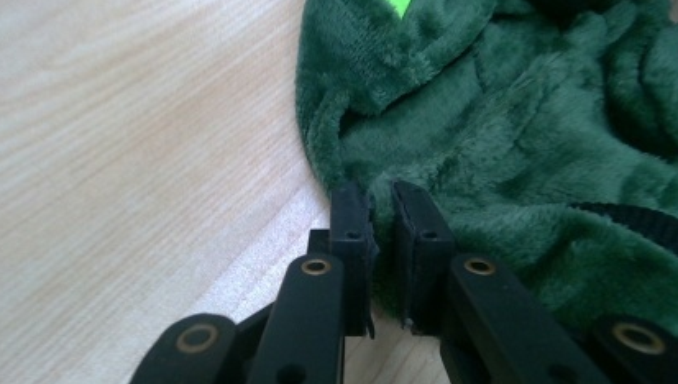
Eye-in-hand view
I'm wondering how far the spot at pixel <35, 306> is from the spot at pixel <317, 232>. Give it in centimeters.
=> ~8.9 centimeters
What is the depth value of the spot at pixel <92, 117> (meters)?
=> 0.124 meters, roughly.
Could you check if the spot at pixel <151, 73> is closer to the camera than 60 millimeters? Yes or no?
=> No
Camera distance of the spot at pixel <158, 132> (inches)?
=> Somewhere near 4.9 inches.
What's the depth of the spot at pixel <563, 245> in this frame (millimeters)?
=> I'd estimate 80 millimeters.
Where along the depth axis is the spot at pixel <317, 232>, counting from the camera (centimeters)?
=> I'd say 8.9 centimeters.
